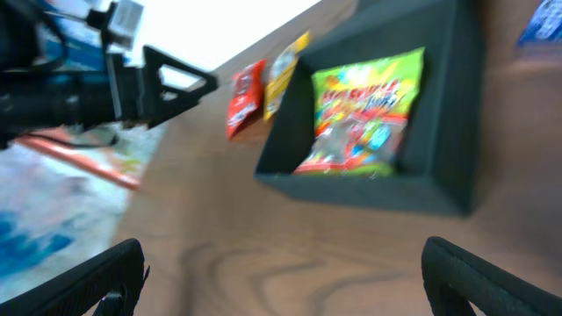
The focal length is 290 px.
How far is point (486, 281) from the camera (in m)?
0.066
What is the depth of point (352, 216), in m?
0.301
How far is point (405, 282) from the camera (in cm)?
23.5
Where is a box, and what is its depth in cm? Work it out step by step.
Position in the image: (395, 26)
Edge pixels: (286, 92), (479, 109)
Apparent span = √((479 − 286)² + (109 − 92)²) = 194 px
True span ≈ 20.7 cm
Depth = focal length × true span ÷ apparent span = 290 × 20.7 ÷ 194 = 30.9 cm
